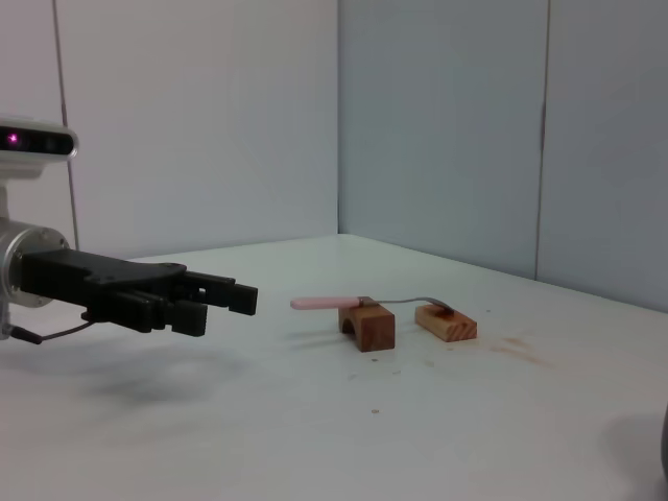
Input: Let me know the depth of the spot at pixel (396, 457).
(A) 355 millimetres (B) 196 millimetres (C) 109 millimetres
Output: A
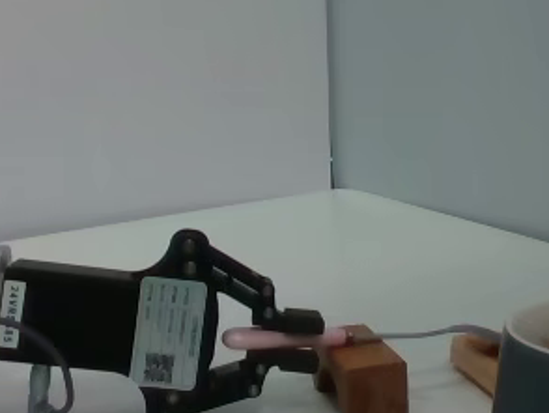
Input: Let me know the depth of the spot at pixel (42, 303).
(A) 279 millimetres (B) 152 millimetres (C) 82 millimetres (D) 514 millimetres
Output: D
